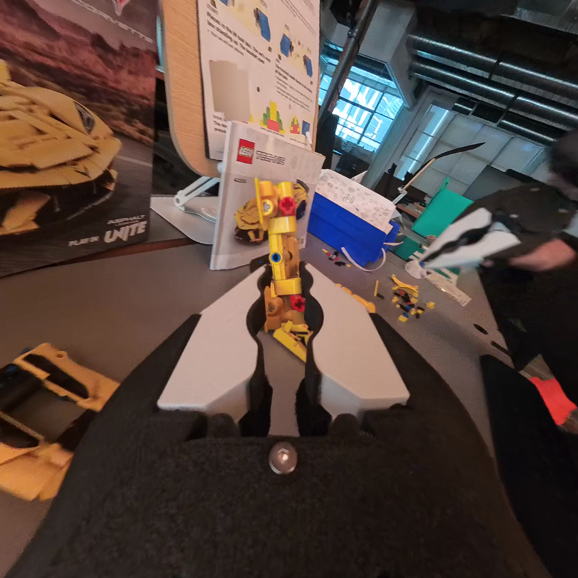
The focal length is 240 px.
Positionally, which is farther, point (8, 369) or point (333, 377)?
point (8, 369)

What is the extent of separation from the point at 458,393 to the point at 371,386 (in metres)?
0.40

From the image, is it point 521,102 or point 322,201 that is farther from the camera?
point 521,102

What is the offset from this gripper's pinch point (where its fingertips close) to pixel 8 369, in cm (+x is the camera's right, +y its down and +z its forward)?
(-18.2, 6.7, 0.5)

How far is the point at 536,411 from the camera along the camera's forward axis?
0.37 metres

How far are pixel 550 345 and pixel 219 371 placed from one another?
0.51m

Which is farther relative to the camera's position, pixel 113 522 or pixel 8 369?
pixel 8 369

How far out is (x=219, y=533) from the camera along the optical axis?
1.58 inches

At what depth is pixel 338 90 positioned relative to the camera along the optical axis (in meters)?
0.72

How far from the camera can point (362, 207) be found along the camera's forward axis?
686 millimetres

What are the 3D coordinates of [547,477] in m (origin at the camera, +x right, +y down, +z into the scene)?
(0.290, 0.211, 0.271)

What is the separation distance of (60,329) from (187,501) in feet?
0.80

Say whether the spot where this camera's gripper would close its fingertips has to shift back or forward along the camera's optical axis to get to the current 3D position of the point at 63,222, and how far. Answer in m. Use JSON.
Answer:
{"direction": "forward", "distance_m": 0.090}

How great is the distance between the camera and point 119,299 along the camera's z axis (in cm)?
25.7

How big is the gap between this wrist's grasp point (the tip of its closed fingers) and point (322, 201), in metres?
0.51

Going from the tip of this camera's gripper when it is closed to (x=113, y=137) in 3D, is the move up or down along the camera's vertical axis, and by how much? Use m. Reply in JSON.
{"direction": "up", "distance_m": 0.138}

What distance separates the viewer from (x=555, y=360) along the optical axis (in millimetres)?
367

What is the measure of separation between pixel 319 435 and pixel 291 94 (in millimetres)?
512

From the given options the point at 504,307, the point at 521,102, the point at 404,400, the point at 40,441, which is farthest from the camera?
the point at 521,102

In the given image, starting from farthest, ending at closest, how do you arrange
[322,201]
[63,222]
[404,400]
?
[322,201] → [63,222] → [404,400]

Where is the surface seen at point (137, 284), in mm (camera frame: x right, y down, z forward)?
(-177, -5, 284)

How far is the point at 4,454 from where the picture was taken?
0.14 m

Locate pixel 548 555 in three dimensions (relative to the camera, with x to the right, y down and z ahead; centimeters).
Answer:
(21.7, 22.3, 20.3)

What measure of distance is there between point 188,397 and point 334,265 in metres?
0.51

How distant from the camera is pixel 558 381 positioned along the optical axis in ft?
1.28

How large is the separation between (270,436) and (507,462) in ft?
0.93

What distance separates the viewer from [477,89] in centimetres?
446.3
